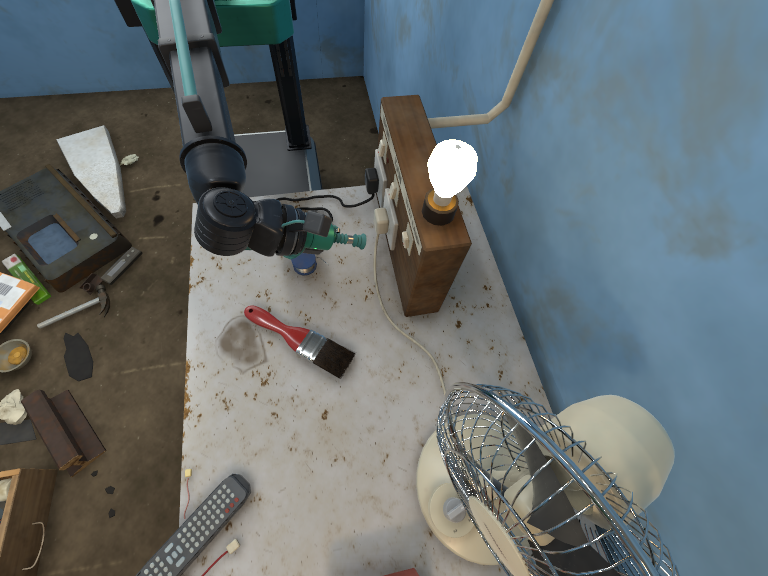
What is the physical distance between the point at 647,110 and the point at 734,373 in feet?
0.95

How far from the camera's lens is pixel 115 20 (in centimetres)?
173.8

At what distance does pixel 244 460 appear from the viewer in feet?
1.94

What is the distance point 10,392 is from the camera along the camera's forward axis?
51.15 inches

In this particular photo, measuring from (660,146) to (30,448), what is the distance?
1.81 metres

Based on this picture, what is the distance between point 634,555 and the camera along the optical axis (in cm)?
22.7

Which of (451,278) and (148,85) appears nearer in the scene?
(451,278)

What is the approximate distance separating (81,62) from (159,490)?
6.764ft

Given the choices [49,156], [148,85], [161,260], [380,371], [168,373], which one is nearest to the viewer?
[380,371]

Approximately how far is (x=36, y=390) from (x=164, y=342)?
1.249ft

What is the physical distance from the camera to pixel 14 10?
5.368 feet

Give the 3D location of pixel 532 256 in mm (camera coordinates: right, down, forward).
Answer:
(273, -58, 684)

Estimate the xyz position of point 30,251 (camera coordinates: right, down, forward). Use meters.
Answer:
(-1.402, -0.145, 1.476)

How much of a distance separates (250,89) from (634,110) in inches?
85.15

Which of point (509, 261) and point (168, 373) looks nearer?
point (509, 261)

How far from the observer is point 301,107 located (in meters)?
1.42

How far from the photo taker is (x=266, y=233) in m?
0.47

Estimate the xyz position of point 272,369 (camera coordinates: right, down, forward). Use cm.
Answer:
(-19.7, 14.4, 65.8)

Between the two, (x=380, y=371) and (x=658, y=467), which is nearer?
(x=658, y=467)

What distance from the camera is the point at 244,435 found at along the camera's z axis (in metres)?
0.61

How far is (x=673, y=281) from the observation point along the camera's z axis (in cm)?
41.1

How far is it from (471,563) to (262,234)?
1.825ft

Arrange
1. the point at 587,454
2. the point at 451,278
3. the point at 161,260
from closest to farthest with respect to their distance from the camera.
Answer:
the point at 587,454
the point at 451,278
the point at 161,260
